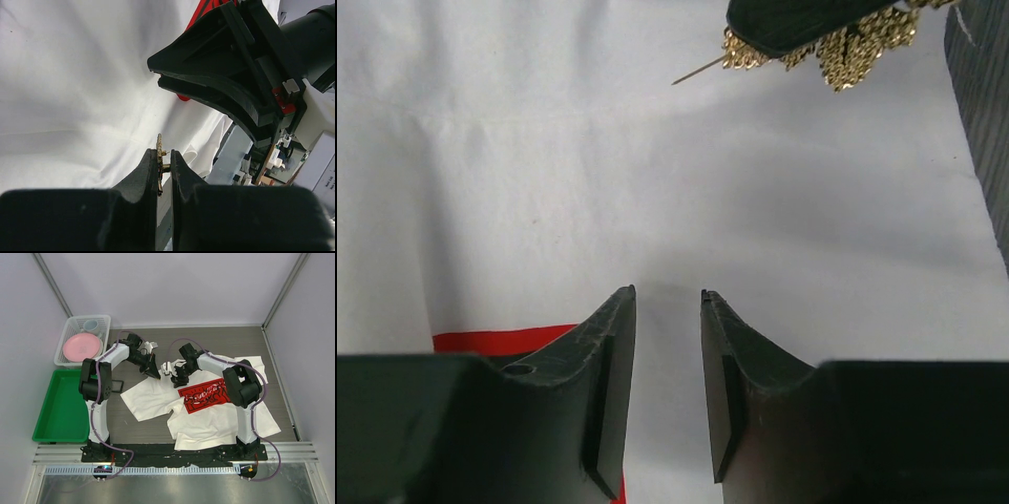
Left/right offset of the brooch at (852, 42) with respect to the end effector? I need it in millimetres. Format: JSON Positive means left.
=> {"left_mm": -36}
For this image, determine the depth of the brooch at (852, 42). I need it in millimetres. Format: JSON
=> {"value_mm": 77}
